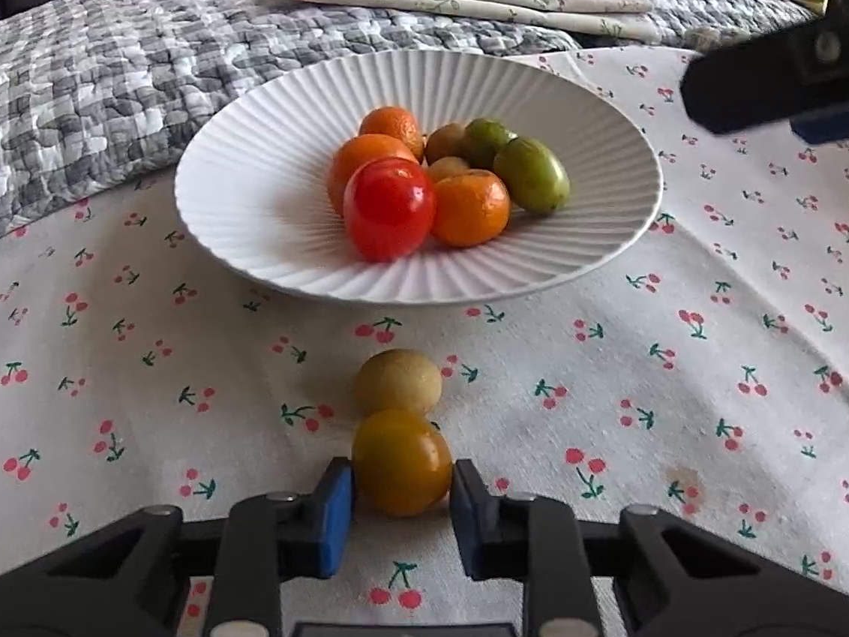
If the image is revealed gradually from the bottom up, which of the yellow tomato near (400,453) or the red tomato near (387,196) appears first? Answer: the yellow tomato
With sorted(objs, key=lambda o: -o.x), would the cherry-print cloth near (787,368) appear before or after a detection at the image's centre column? Answer: before
If the camera swivels sideways, in which direction, right or left, is the white ribbed plate near (253,169) lost before it is ever centred? Answer: right
